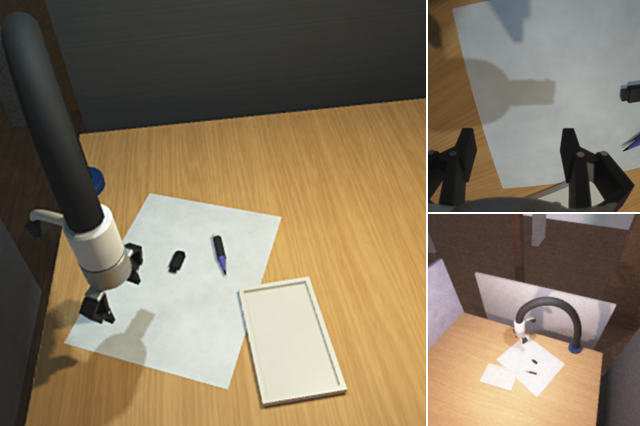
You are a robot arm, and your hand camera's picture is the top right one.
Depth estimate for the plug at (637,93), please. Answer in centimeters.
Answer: 21.9 cm.
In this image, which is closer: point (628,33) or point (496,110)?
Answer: Point (628,33).
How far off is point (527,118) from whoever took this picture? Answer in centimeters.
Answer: 23.7 cm.
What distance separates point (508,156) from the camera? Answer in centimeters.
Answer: 26.8 cm.
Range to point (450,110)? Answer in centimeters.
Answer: 22.5 cm.
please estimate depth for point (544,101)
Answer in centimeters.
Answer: 22.7 cm.
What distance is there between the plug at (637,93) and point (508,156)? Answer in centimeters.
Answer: 18.8 cm.
